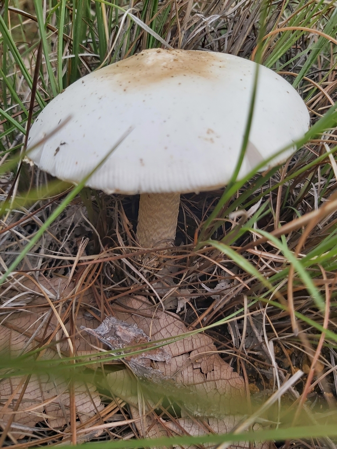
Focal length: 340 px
Q: distance between the mushroom at (x=167, y=130) and the spot at (x=91, y=337)?

About 124 mm.

If you measured from the camera, would the spot at (x=91, y=337) or the spot at (x=124, y=169) be closer?

The spot at (x=124, y=169).

Say which is nearer to the lens: the spot at (x=123, y=332) or the mushroom.

The mushroom.

How far is the spot at (x=129, y=141) from where the picture was taken?

About 139 mm.

Give me the direct distance from the spot at (x=123, y=332) to the spot at (x=124, y=169).

About 101 mm.

